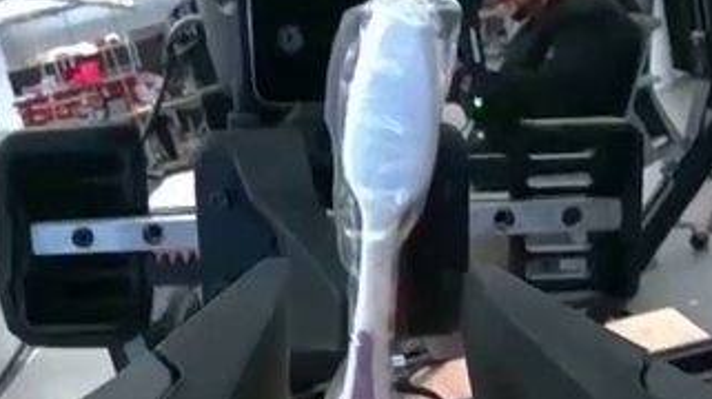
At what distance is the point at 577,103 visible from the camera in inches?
79.91

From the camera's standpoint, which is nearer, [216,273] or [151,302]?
[216,273]

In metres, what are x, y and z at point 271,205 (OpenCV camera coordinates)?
(-0.021, 0.001, 0.175)

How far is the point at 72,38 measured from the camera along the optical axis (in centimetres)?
511.7

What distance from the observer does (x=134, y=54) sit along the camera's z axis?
521.2 cm

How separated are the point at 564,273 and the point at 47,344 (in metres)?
0.157

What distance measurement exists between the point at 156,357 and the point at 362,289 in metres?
0.051

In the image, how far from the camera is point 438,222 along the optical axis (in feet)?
0.641

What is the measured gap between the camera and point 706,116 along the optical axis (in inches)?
21.86

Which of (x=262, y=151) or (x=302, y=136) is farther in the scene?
(x=302, y=136)

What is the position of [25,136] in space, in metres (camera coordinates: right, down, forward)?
(-0.091, -0.017, 0.193)

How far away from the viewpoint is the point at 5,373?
11.810 feet

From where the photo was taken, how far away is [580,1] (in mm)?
2075

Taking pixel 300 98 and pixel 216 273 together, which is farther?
pixel 300 98

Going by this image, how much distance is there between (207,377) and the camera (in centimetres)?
6.9

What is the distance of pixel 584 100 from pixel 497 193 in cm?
192.1
